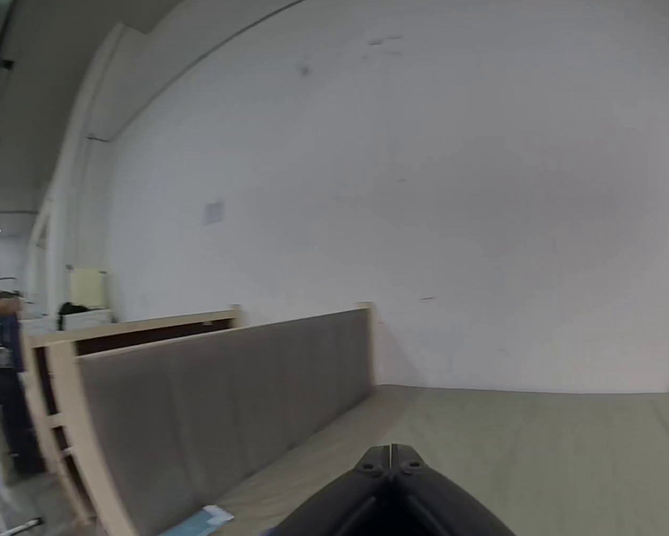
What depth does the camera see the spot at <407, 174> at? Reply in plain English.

The camera sees the spot at <407, 174> at a depth of 132.0 cm.

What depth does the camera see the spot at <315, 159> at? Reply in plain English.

The camera sees the spot at <315, 159> at a depth of 158.4 cm.

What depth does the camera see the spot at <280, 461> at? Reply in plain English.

The camera sees the spot at <280, 461> at a depth of 66.6 cm.

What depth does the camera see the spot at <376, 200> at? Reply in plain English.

The camera sees the spot at <376, 200> at a depth of 139.0 cm.

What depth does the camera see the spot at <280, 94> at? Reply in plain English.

The camera sees the spot at <280, 94> at a depth of 178.1 cm.

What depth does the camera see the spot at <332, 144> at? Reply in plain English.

The camera sees the spot at <332, 144> at a depth of 153.9 cm.

